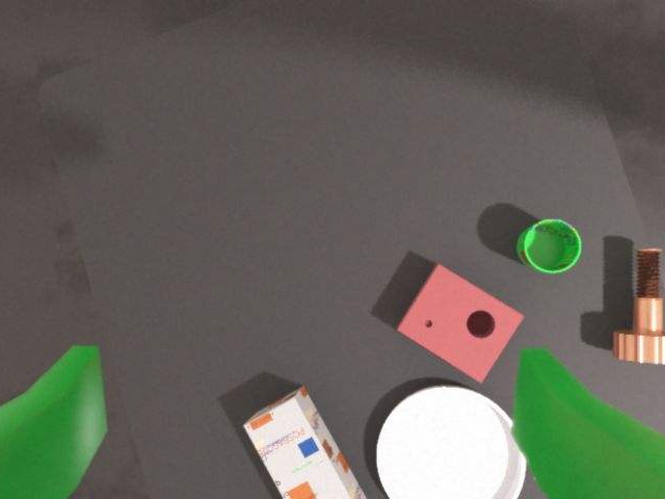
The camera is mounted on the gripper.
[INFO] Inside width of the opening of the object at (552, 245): 3 centimetres
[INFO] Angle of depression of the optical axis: 83°
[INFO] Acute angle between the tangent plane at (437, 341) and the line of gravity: 90°
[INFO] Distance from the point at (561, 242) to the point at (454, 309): 8 centimetres
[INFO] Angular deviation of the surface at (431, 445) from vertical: 90°
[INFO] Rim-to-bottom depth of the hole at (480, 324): 2 centimetres
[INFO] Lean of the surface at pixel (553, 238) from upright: 90°
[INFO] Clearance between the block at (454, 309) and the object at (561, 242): 3 centimetres
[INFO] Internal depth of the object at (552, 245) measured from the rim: 3 centimetres
